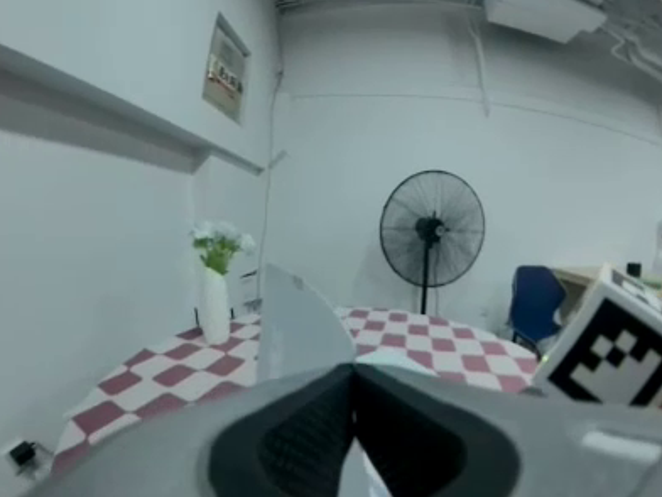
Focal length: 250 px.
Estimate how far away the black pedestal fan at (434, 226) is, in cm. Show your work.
Real span ≈ 71.5 cm
Endpoints: (392, 267), (471, 191)
Span in the image = √((471 - 392)² + (267 - 191)²) = 110 px
Distance = focal length × real span / span in the image = 250 × 71.5 / 110 = 162.5 cm
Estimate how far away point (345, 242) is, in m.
1.928
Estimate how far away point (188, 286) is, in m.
1.252
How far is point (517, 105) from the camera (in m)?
1.764
